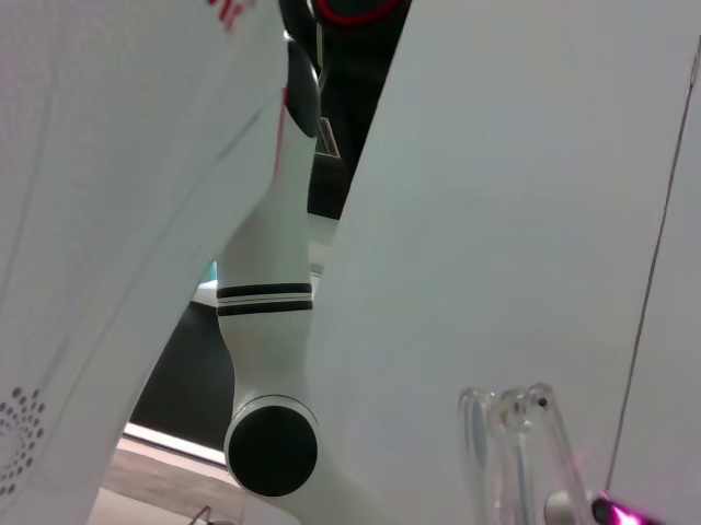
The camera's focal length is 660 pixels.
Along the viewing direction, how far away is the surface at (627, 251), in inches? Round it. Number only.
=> 31
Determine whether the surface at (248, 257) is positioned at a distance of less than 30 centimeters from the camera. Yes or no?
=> No.
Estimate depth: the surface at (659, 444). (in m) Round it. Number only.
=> 0.70
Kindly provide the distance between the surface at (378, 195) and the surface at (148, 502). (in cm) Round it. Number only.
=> 483
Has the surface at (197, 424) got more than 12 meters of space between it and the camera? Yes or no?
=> No.
